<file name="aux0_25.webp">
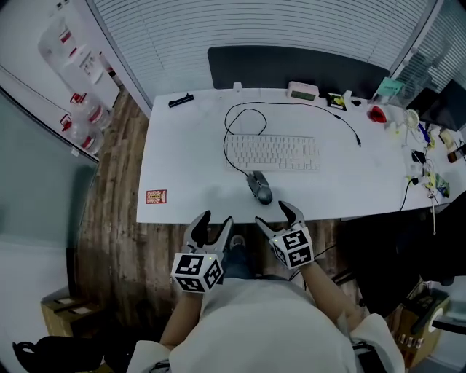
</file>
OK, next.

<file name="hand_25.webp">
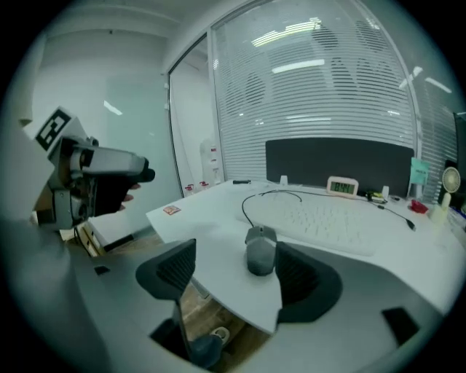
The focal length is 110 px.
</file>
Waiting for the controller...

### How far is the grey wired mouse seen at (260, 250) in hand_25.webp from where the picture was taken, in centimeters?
About 16.7cm

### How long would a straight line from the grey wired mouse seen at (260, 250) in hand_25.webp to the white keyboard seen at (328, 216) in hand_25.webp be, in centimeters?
About 23.6cm

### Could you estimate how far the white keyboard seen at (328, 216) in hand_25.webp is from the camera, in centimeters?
About 24.8cm

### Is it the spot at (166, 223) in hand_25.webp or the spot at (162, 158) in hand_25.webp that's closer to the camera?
The spot at (166, 223) in hand_25.webp

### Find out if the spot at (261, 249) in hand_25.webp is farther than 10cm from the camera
Yep

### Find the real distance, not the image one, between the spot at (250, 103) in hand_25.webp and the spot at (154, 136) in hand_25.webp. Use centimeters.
About 126.2cm

